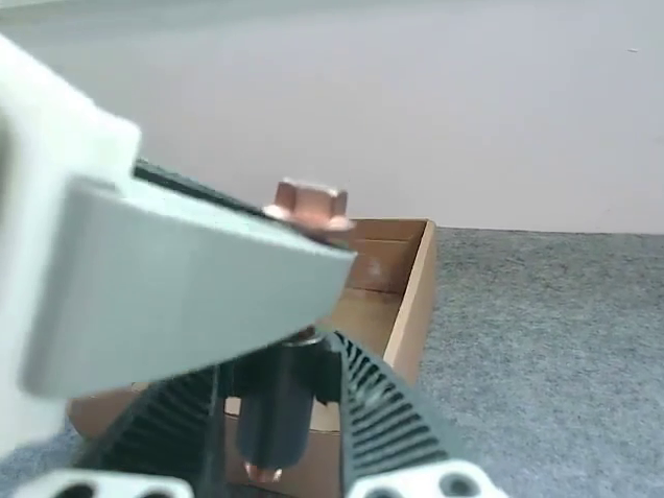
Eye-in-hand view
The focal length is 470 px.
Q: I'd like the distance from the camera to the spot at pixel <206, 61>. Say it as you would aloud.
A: Seventeen inches
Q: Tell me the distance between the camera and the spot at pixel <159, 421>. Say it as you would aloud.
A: Three inches
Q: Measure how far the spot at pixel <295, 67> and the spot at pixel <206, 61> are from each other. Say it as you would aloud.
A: Three inches
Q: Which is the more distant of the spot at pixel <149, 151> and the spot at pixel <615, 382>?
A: The spot at pixel <149, 151>
